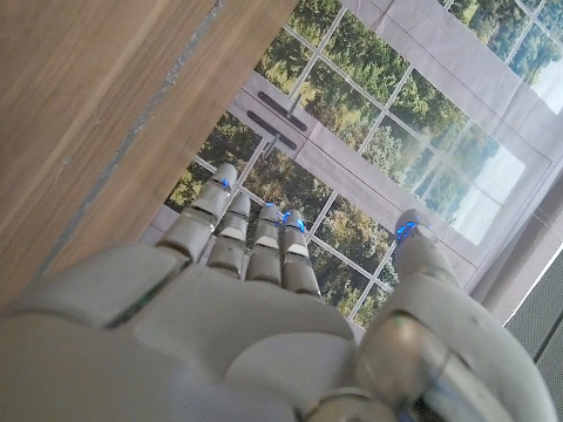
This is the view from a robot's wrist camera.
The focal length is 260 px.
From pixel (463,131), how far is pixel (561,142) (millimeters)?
Just about 279 millimeters.
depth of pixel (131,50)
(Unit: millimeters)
It's roughly 250 millimeters from the lens.
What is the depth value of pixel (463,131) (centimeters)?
About 60.8 centimeters.
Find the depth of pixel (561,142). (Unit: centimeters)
The depth is 61.2 centimeters.
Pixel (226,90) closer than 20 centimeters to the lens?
No
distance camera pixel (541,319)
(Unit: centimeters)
Pixel (541,319) sits about 100.4 centimeters away.
